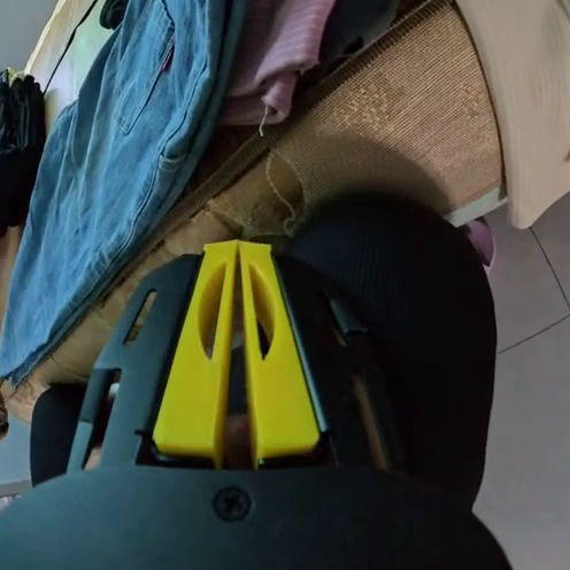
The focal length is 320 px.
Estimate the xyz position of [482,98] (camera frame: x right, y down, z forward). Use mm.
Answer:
(145, -128, 184)

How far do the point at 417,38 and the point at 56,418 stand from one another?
0.80 m

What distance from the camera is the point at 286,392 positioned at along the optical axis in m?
0.07

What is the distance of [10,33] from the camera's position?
137.9cm

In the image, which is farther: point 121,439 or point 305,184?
point 305,184

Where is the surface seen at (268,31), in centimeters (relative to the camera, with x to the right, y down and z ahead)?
(-0.6, -16.4, 17.1)

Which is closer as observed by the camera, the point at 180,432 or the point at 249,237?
the point at 180,432

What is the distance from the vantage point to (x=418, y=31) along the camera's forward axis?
0.518ft

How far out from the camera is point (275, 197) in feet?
0.84

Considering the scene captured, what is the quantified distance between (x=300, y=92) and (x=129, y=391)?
21.2 centimetres

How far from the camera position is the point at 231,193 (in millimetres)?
261

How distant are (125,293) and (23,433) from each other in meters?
2.10

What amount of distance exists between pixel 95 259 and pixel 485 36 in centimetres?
41.9

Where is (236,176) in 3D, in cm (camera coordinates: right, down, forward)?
(-3.9, -8.9, 25.3)

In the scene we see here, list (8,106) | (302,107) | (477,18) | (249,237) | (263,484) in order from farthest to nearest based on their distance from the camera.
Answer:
1. (8,106)
2. (249,237)
3. (302,107)
4. (477,18)
5. (263,484)

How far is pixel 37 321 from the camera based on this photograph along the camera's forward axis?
51.7 centimetres

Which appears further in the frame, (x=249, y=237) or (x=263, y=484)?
(x=249, y=237)

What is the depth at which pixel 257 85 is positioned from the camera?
0.18m

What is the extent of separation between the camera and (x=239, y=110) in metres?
0.21

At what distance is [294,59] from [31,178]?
0.83m

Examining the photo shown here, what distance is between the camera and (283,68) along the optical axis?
0.15 metres

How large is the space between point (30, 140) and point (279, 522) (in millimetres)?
927

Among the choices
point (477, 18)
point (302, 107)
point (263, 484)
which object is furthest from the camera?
point (302, 107)
